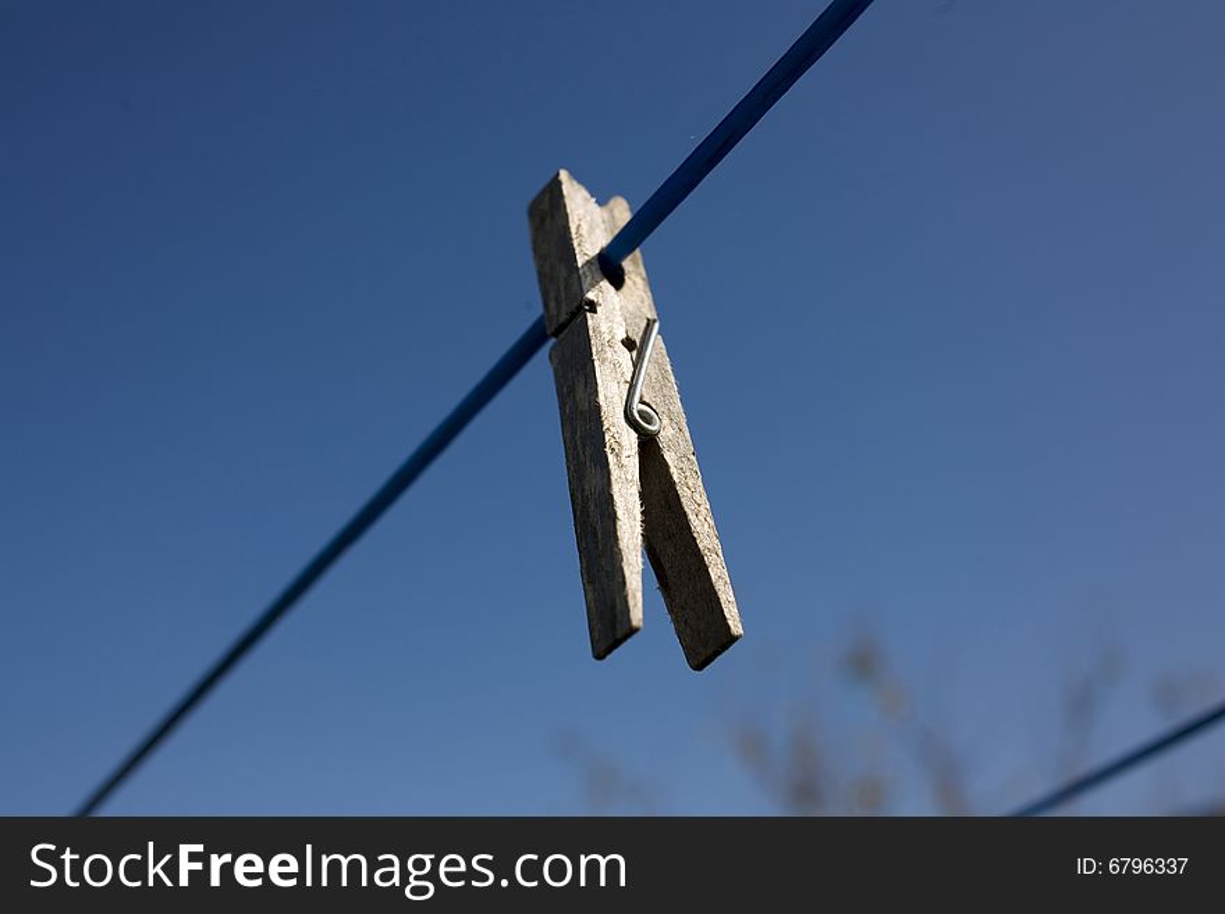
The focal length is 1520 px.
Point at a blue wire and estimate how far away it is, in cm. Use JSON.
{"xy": [338, 546], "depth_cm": 28.3}
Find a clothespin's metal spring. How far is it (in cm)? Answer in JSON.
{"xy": [634, 398], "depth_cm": 20.9}
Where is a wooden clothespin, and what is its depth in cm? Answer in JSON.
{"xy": [625, 434], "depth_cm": 20.5}
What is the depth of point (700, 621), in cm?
19.9
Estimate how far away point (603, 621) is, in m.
0.18
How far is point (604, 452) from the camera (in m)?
0.20
